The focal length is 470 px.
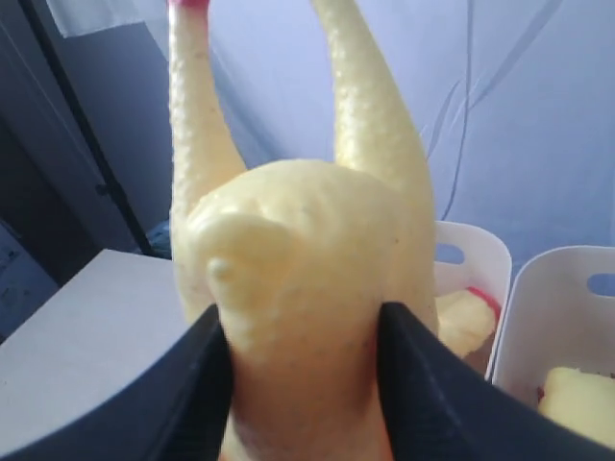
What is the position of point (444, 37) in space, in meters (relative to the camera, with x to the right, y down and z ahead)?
(0.148, -0.185, 0.511)

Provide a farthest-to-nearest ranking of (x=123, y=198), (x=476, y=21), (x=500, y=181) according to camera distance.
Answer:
1. (x=123, y=198)
2. (x=500, y=181)
3. (x=476, y=21)

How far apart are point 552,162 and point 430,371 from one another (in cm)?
52.8

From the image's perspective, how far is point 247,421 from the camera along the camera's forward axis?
0.11 m

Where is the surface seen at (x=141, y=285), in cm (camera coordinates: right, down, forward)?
(-26.8, 12.3, 77.5)

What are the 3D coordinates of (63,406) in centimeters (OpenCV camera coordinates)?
(-30.8, 25.0, 60.8)

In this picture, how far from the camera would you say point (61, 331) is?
0.73m

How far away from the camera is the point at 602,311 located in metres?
0.42

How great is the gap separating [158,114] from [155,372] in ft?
3.33

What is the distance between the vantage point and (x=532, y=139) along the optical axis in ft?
1.75

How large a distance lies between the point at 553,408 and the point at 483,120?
13.07 inches

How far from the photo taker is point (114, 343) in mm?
678

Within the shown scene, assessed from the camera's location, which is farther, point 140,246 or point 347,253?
point 140,246

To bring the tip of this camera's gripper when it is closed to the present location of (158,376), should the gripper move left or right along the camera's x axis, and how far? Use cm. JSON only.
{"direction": "left", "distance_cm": 2.5}

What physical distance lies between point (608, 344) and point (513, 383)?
149mm

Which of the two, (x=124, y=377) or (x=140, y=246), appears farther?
(x=140, y=246)

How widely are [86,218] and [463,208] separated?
1460 mm

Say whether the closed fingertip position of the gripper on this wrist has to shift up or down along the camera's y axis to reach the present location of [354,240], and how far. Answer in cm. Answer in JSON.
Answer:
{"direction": "up", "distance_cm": 2.5}

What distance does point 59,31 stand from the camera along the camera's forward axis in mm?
842

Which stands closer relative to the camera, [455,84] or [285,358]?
[285,358]

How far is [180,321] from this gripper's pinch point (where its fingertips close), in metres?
0.60

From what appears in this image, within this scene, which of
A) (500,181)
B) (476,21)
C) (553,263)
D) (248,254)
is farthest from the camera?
(500,181)

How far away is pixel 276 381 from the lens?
0.10m

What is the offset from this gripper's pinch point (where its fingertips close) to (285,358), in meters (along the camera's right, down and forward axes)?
(-0.004, -0.001, -0.022)

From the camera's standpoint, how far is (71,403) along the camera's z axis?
1.999 feet

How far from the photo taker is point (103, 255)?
2.892 ft
